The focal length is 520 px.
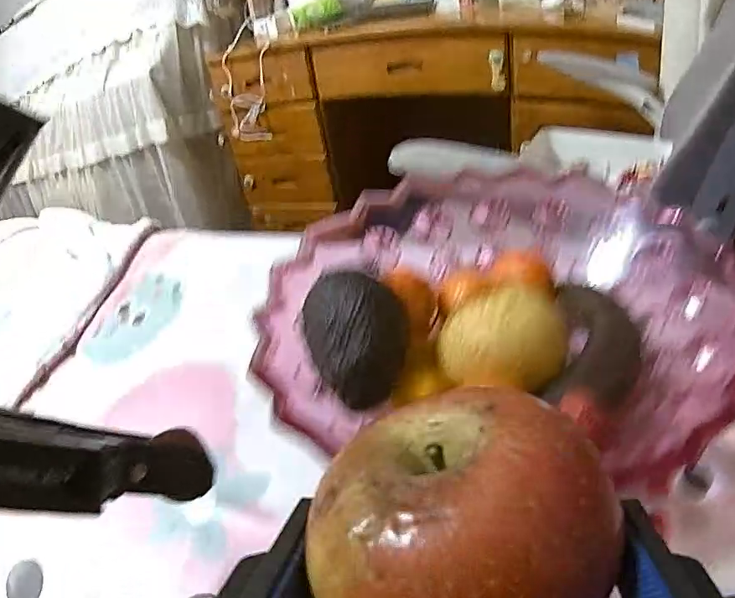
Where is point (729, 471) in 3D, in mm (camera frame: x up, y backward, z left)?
(-88, -210, -189)

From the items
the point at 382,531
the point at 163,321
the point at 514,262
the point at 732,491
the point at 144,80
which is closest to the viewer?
the point at 382,531

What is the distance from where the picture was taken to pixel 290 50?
1184 mm

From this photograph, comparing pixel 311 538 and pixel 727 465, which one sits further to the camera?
pixel 727 465

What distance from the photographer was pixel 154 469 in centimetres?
15.7

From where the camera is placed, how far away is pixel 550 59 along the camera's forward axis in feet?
2.796

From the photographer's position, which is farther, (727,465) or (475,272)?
(475,272)

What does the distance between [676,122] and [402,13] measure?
0.849m

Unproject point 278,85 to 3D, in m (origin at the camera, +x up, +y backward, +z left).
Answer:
(0.560, -1.257, 0.250)

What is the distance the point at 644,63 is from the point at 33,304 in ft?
4.087

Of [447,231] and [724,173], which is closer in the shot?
[447,231]

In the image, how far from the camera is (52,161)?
1.616m

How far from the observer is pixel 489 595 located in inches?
2.82

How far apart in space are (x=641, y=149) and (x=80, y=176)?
1.717m

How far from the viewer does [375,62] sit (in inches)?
44.58

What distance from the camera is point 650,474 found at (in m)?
0.157

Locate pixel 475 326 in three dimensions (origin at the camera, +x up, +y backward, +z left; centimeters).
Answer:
(-1.3, -24.1, -5.1)

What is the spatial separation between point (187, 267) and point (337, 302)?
290 millimetres

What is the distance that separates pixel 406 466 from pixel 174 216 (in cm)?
162.8

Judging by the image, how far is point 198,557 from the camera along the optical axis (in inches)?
9.56

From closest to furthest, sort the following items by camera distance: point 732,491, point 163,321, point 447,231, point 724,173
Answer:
point 732,491 < point 447,231 < point 163,321 < point 724,173

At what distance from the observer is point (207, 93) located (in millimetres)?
1441

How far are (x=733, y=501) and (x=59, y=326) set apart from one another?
0.829m
